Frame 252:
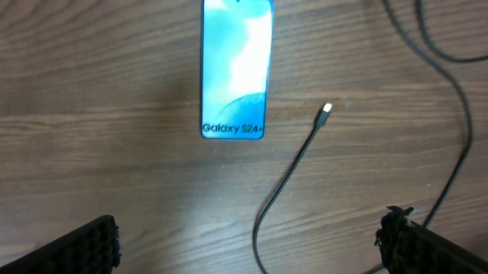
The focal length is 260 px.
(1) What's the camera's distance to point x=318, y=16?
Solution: Roughly 0.290 m.
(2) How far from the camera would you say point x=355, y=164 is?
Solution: Roughly 0.340 m.
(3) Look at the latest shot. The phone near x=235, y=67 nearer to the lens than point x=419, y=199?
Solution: Yes.
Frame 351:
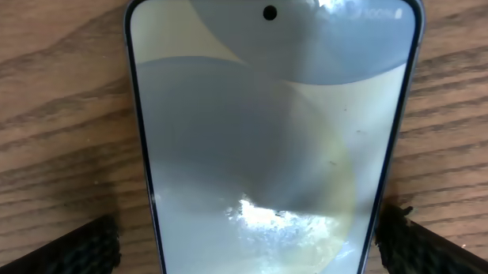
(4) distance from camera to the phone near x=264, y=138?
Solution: Roughly 0.075 m.
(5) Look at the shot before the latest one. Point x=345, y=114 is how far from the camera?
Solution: Roughly 0.322 m.
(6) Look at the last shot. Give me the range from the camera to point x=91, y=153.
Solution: Roughly 0.088 m.
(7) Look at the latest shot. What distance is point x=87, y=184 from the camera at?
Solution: Roughly 0.093 m.
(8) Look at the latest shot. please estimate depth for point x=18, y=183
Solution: Roughly 0.094 m.
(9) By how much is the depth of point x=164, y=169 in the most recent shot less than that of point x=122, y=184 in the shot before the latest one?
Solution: 0.235 m.
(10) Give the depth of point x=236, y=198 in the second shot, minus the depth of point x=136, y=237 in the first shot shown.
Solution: -0.252 m.
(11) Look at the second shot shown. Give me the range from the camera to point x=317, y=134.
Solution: Roughly 0.074 m.
